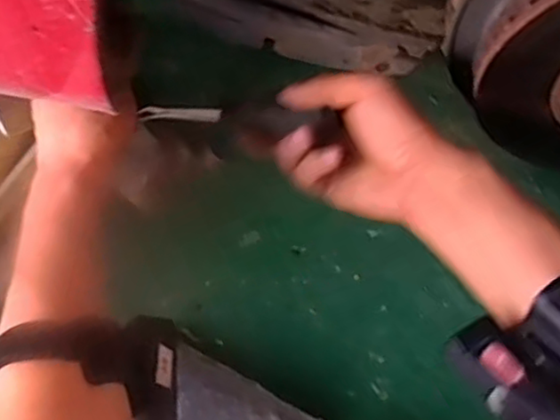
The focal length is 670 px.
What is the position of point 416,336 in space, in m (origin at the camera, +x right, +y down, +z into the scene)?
(0.135, 0.126, 0.706)

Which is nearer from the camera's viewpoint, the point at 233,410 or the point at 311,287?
the point at 233,410

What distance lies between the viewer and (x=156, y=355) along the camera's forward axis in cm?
38.4

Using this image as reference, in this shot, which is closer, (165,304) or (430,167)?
(430,167)

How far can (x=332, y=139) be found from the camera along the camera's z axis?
481mm

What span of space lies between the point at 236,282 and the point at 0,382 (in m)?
0.391

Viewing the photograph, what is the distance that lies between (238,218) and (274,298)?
92 millimetres

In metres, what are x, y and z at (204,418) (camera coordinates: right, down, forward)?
(-0.066, 0.180, 0.590)

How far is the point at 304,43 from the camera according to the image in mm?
817

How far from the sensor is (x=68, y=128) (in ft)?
1.296

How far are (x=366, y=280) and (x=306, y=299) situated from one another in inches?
2.67

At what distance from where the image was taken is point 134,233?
67.4 cm

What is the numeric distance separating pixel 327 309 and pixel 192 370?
0.154 meters

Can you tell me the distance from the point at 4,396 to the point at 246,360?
39.1 centimetres

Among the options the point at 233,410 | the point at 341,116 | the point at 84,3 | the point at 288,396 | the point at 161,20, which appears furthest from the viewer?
the point at 161,20

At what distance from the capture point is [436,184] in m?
0.437

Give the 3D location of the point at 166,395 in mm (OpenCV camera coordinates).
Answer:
(-64, 103, 378)

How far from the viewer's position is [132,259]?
0.673m

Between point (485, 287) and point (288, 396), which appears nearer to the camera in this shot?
point (485, 287)

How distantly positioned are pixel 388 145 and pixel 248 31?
16.92 inches

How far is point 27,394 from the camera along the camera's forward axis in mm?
310

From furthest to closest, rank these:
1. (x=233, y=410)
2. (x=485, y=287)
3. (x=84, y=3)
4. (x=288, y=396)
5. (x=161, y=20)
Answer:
(x=161, y=20), (x=288, y=396), (x=233, y=410), (x=485, y=287), (x=84, y=3)

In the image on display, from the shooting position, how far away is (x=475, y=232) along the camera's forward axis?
1.389 feet
